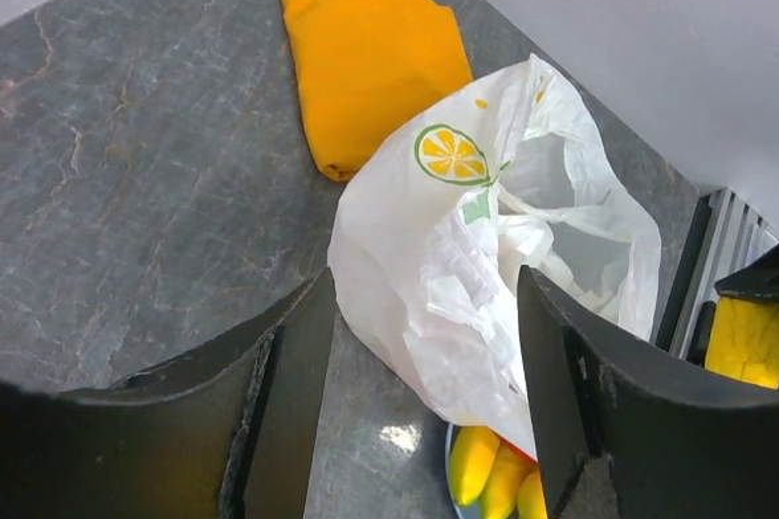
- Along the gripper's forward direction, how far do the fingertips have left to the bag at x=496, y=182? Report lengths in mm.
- 166 millimeters
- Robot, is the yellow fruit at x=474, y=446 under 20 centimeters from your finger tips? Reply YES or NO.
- NO
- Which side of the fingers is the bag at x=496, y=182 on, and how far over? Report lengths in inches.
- right by 2 inches
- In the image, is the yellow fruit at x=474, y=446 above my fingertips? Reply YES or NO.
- NO
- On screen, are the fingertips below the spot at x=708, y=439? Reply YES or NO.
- NO
